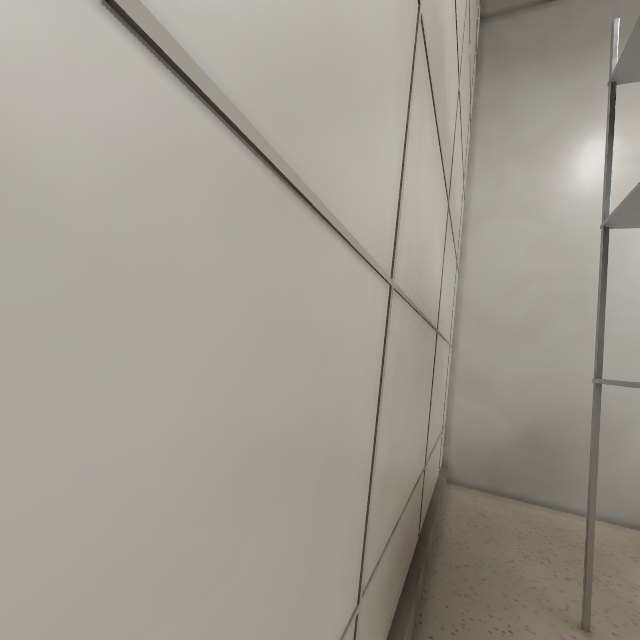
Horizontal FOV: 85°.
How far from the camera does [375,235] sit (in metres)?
0.398

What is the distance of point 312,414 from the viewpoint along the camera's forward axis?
0.274 m

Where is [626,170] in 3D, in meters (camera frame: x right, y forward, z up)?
(1.505, 1.718, 0.734)

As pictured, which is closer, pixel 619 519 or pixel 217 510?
pixel 217 510

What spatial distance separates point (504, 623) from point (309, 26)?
123.8 cm

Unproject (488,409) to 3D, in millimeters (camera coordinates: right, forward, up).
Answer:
(880, 1825, -467)

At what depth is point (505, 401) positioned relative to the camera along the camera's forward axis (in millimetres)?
1799

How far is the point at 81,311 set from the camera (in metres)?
0.108

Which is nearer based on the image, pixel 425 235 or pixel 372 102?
pixel 372 102

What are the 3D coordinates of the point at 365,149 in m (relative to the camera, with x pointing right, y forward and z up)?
(0.045, 0.343, 0.167)

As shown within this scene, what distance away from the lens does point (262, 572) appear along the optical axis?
0.221 metres

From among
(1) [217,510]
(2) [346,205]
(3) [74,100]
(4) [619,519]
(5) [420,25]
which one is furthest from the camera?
(4) [619,519]

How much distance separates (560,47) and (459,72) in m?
1.298

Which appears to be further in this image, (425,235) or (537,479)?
(537,479)

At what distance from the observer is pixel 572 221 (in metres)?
1.781

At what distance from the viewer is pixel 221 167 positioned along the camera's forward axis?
16.0cm

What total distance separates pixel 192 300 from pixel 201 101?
0.273ft

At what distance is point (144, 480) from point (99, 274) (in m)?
0.079

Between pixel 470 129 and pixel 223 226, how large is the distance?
7.602 ft

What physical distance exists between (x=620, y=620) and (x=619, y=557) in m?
0.453

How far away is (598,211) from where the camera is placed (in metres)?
1.742

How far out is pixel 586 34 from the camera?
6.111ft

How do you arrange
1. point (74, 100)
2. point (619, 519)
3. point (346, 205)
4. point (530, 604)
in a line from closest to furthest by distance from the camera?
1. point (74, 100)
2. point (346, 205)
3. point (530, 604)
4. point (619, 519)
